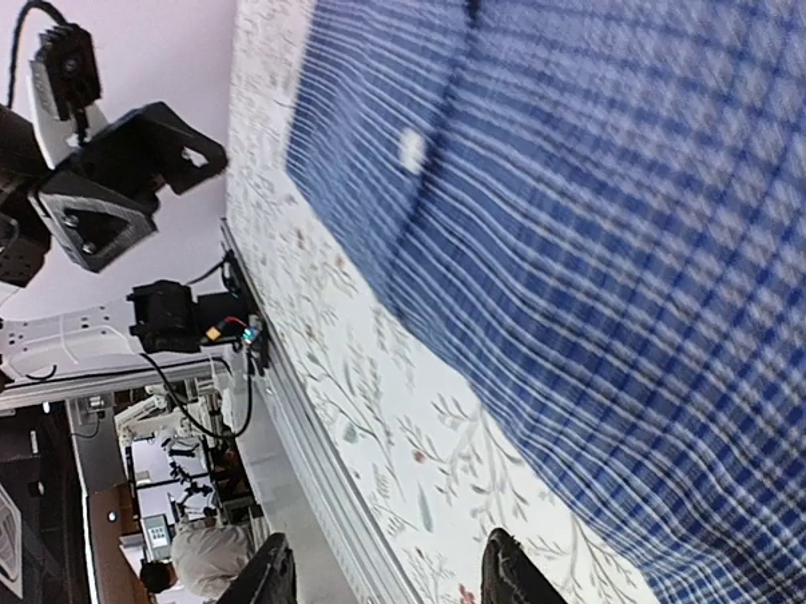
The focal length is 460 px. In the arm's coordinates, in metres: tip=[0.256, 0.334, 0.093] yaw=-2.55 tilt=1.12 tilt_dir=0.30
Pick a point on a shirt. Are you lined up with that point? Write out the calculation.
Shirt: pixel (592, 241)
Spot straight below the gripper: (553, 484)
Gap right in the picture ≈ 0.014 m
Gap up in the picture ≈ 0.067 m
Picture right, in the arm's axes = (cos(yaw), sin(yaw)) = (cos(-2.55), sin(-2.55)) = (-0.830, -0.558)
Picture up, in the arm's axes = (-sin(yaw), cos(yaw)) = (0.558, -0.830)
Move = gap right × picture right + gap up × picture up = 0.014 × (-0.830, -0.558) + 0.067 × (0.558, -0.830) = (0.026, -0.063) m
Goal = tip + move = (0.256, 0.334) + (0.026, -0.063) = (0.282, 0.271) m
Length of the move = √(0.026² + (-0.063)²) = 0.068 m
Lined up (within 0.02 m)? 0.068 ≥ 0.02, so no
